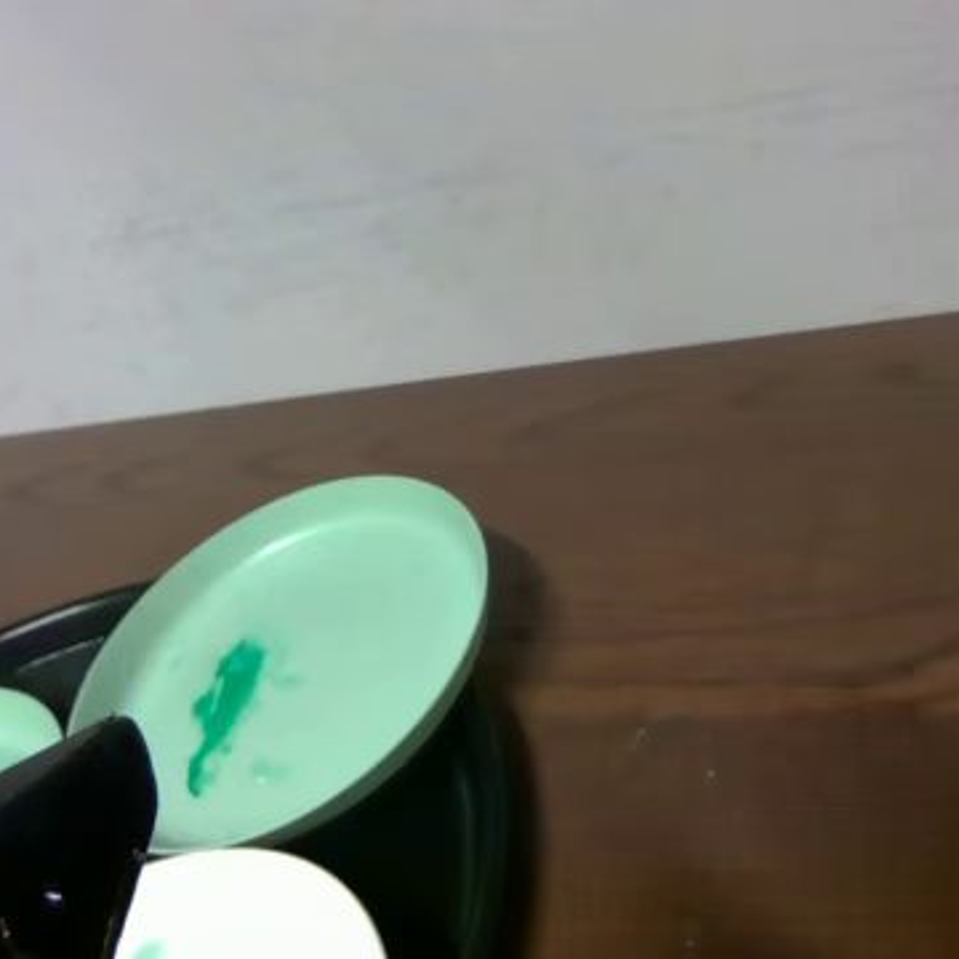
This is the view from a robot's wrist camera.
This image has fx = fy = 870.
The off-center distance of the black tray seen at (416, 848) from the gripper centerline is 5.0 cm left.
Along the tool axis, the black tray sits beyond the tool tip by 13.5 cm.
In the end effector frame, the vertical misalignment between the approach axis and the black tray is 15.8 cm down.
